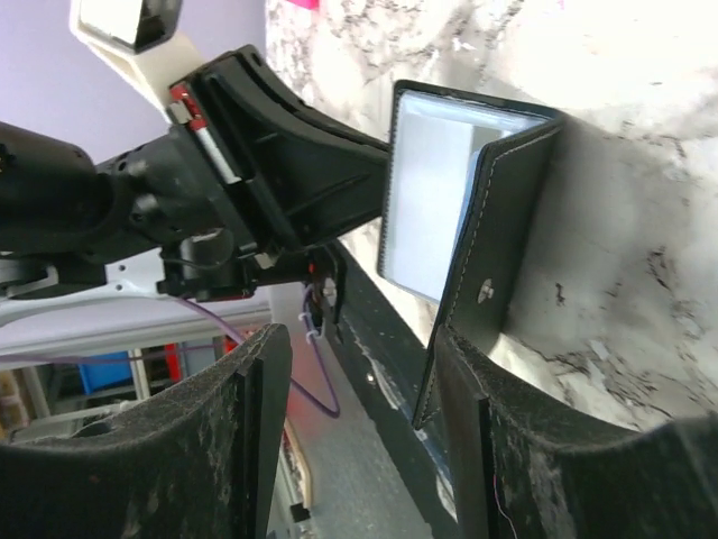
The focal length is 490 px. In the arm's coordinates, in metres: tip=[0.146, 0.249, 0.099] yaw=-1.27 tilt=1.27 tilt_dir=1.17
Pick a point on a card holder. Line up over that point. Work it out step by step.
Card holder: pixel (506, 167)
Where the gripper would land: (585, 303)
Offset right in the picture ~ 0.000 m
Offset up in the picture ~ 0.049 m
Picture right, in the arm's axes = (cos(yaw), sin(yaw)) = (cos(-1.27), sin(-1.27)) = (0.296, -0.955)
Picture up, in the arm's axes = (-sin(yaw), cos(yaw)) = (0.955, 0.296)
Move = offset right * picture right + offset up * picture up = 0.000 * (0.296, -0.955) + 0.049 * (0.955, 0.296) = (0.047, 0.015) m
Target = tip + move = (0.146, 0.249) + (0.047, 0.015) = (0.193, 0.264) m
Distance to move = sqrt(0.047**2 + 0.015**2) = 0.049 m
Lined up before the move (within 0.02 m)? 0.049 >= 0.02, so no
